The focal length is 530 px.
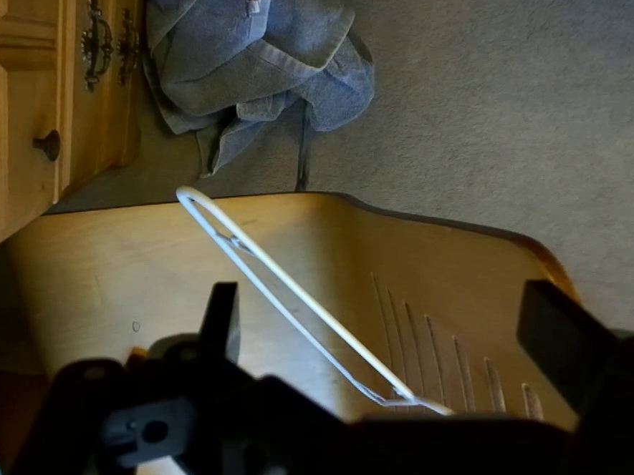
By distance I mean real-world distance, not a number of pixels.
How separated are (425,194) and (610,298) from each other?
0.483 m

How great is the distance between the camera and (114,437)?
9.7cm

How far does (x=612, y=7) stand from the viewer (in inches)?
38.38

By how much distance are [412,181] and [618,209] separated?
17.00 inches

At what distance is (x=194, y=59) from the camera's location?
78.1 cm

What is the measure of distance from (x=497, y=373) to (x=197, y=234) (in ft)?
1.310

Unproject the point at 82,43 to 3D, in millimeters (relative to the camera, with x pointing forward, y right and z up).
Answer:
(579, -266, 220)

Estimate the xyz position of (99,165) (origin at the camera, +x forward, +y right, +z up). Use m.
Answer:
(0.731, -0.309, 0.103)

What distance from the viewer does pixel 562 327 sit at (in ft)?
0.460

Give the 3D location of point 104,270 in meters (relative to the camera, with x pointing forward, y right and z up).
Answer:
(0.627, -0.260, -0.041)

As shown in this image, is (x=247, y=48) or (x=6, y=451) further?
(x=6, y=451)

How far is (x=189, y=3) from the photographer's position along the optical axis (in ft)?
2.479

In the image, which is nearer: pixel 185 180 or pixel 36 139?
pixel 36 139

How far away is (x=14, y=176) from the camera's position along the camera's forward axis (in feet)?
1.526

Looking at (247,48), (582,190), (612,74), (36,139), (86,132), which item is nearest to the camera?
(36,139)

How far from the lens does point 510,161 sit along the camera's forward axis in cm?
105.4

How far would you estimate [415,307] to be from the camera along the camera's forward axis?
0.453 m

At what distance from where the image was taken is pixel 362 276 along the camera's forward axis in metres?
0.593

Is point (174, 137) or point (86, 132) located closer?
point (86, 132)

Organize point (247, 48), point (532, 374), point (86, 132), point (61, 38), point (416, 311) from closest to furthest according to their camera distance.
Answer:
point (532, 374) < point (416, 311) < point (61, 38) < point (86, 132) < point (247, 48)

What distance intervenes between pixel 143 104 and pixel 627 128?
3.011 ft

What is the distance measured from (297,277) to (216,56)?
361 millimetres

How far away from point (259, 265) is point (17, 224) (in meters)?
0.278
